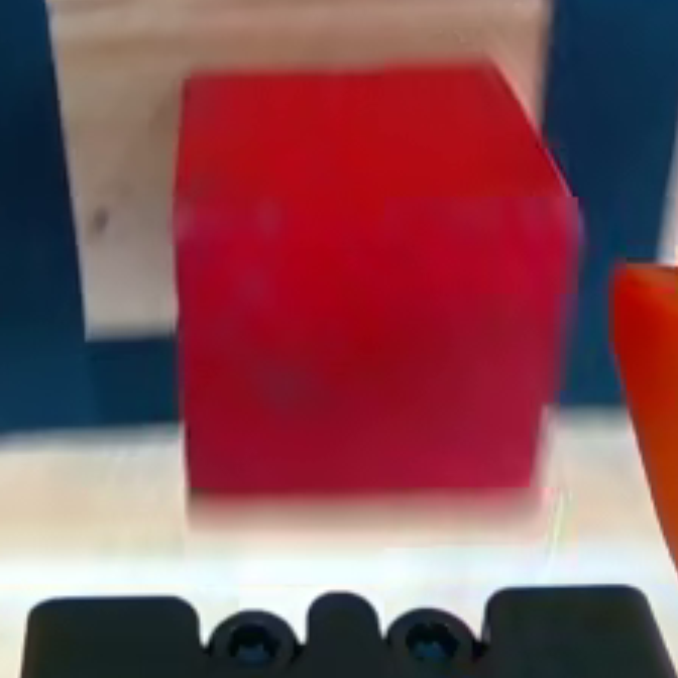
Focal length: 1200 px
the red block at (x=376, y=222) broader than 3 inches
no
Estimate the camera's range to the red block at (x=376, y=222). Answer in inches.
It's roughly 4.6 inches from the lens.
